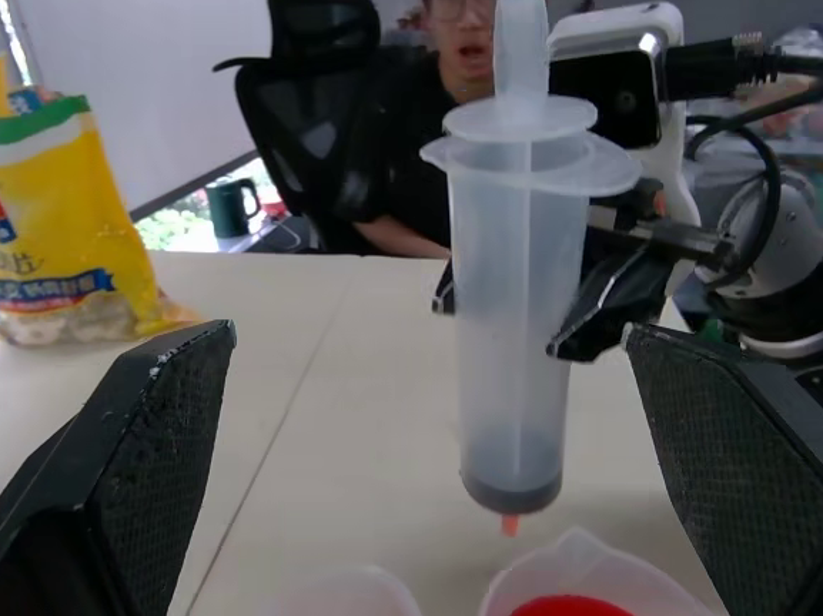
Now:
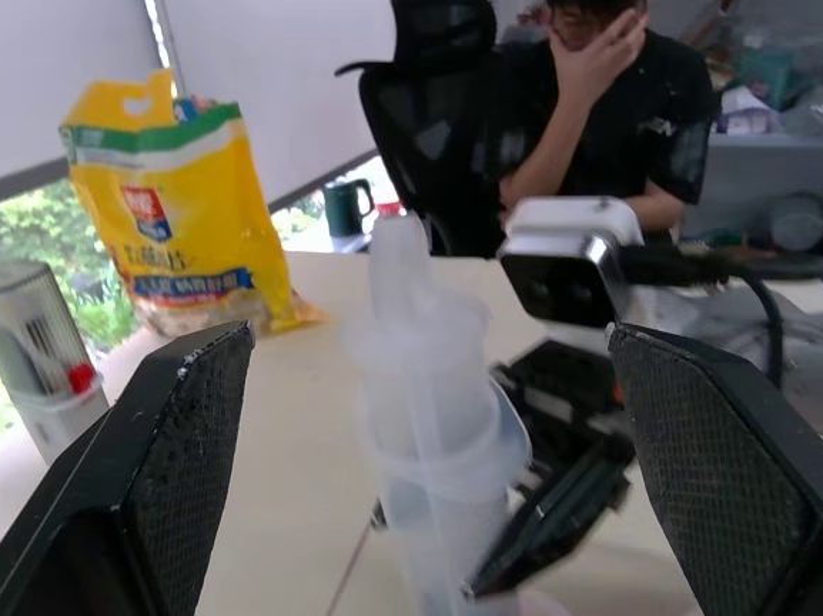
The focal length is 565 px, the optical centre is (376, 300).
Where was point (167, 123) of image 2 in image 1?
[5, 114]
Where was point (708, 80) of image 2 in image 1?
hidden
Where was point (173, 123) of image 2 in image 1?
[12, 114]
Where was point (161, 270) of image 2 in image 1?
[6, 273]
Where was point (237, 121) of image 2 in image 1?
[86, 115]
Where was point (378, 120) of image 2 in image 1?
[257, 117]
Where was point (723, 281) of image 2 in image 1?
moved
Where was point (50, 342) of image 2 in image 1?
out of view
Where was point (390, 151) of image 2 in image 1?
[271, 150]
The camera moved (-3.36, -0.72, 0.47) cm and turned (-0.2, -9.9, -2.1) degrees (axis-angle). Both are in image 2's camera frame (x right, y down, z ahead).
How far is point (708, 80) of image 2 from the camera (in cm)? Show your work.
Match in image 1: hidden, so can't triangulate
Depth ~ 96.6 cm
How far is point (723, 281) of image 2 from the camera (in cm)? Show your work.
Match in image 1: it moved, so can't triangulate
Depth ~ 18.6 cm
